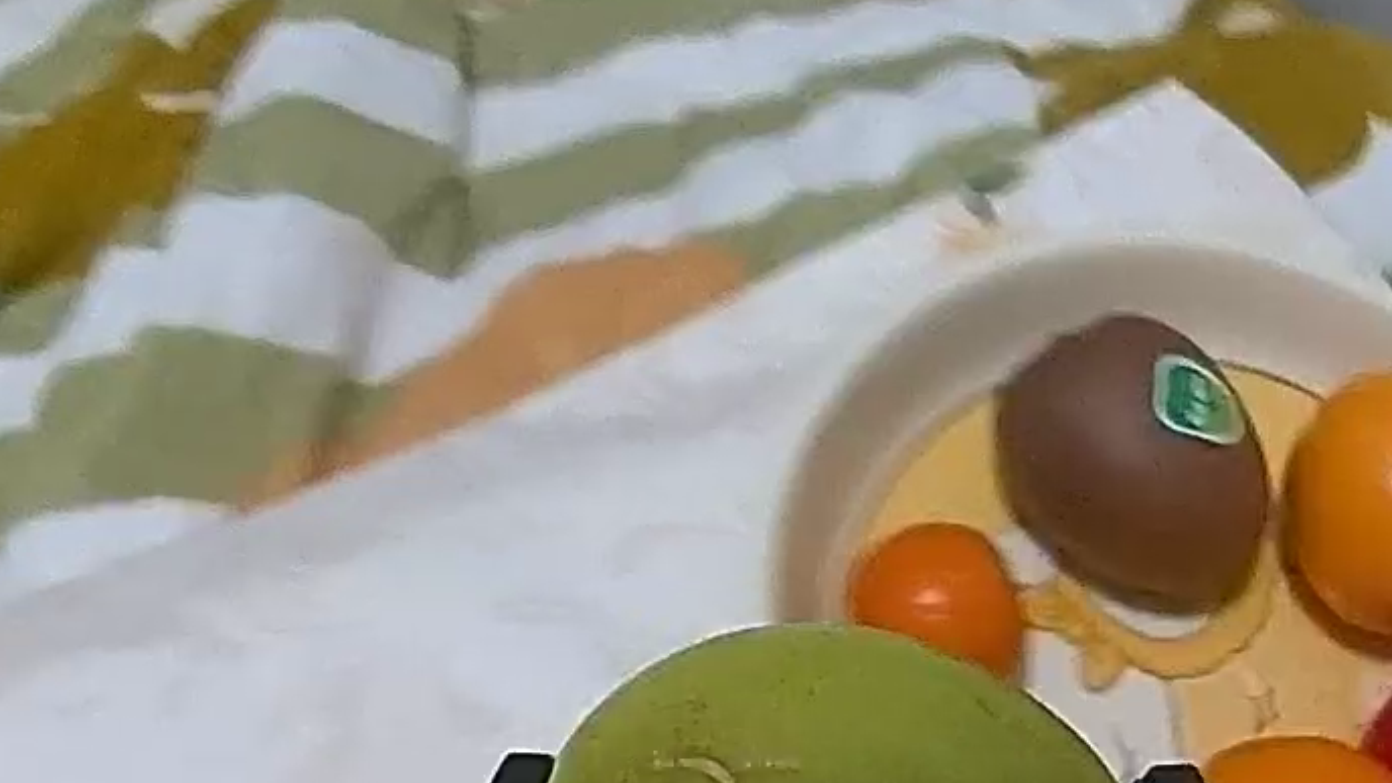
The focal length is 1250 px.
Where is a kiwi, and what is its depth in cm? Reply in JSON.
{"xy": [1132, 486], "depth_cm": 24.3}
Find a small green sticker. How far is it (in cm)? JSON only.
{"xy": [1192, 399], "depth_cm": 24.6}
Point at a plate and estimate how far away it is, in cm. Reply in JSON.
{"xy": [864, 425], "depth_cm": 26.6}
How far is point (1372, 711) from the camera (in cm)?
25.5
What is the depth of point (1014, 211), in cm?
34.4
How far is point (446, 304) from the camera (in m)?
0.54
